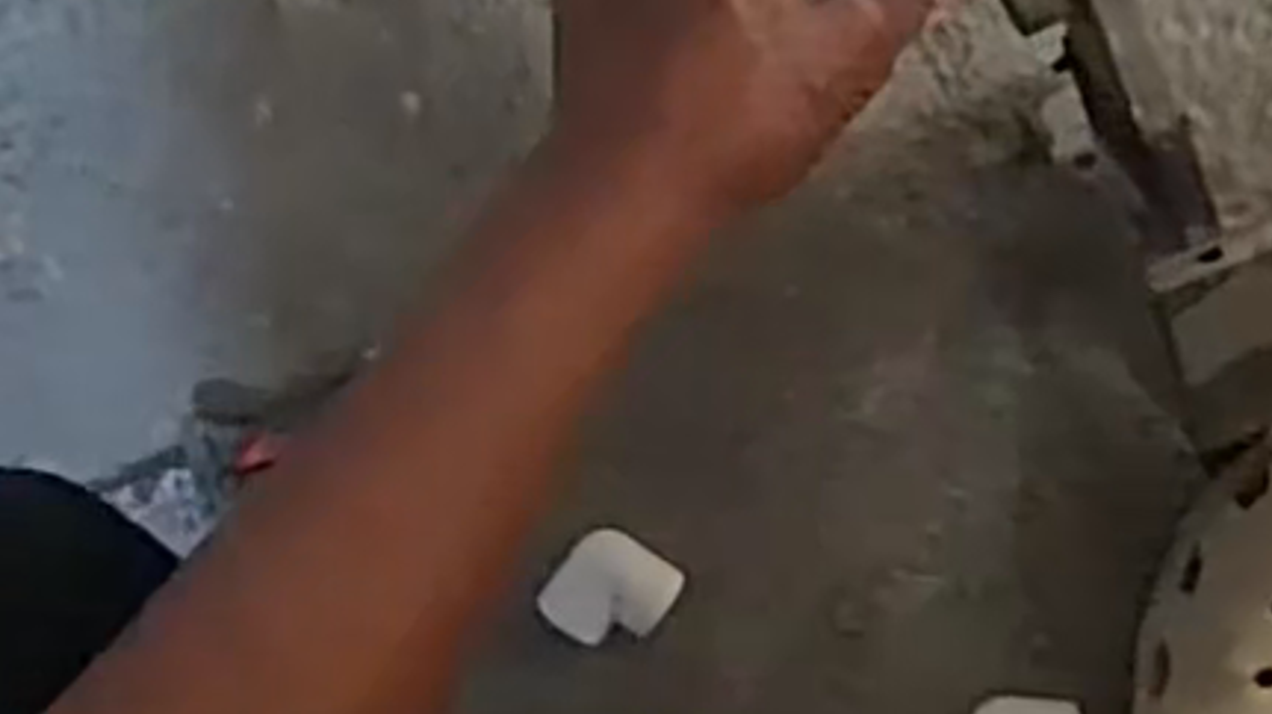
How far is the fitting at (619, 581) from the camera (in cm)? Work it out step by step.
Endpoints: (640, 541), (570, 643)
Actual span ≈ 4.7 cm
Span in pixels = √((640 - 570)² + (643 - 541)²) = 124 px
Focal length ≈ 1840 px
Distance from the camera = focal length · actual span / span in pixels = 1840 · 4.7 / 124 = 69.7 cm
